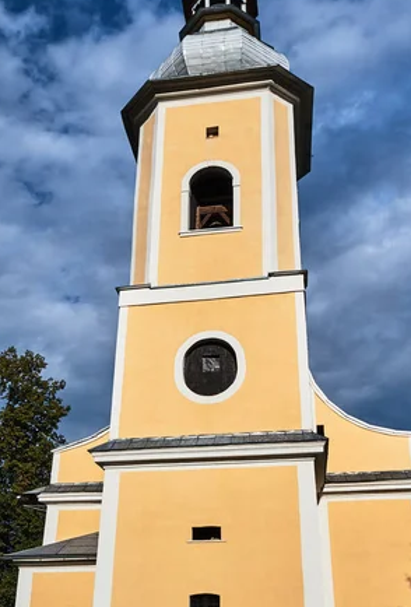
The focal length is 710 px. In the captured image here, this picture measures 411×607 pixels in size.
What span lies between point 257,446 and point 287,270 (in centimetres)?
323

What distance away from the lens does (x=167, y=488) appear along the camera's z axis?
34.7ft

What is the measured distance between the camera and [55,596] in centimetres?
1107

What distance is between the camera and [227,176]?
45.3 feet

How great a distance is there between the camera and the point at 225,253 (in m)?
12.5

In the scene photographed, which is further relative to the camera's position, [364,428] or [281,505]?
[364,428]

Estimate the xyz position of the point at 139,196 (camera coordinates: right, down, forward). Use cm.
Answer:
(-128, -206, 1384)

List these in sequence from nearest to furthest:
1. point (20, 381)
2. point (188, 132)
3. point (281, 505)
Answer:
point (281, 505)
point (188, 132)
point (20, 381)

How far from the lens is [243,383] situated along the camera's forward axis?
11303 mm

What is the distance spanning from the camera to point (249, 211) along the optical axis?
12794mm

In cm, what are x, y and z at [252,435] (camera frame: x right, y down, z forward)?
(71, 199, 1068)

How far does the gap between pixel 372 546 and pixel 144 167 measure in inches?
324

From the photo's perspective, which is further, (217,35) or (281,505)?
(217,35)

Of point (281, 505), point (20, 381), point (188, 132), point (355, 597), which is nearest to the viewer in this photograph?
point (281, 505)

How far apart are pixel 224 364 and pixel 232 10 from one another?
9570 mm

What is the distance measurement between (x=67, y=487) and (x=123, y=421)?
368cm

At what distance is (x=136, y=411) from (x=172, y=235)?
11.1 feet

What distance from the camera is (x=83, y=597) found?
36.1 ft

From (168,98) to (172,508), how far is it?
8109 mm

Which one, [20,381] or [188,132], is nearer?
[188,132]

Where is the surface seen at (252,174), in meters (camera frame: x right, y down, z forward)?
(0.86, -2.36, 13.15)

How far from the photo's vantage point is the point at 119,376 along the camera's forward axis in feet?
38.6

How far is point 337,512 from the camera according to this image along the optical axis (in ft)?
41.6
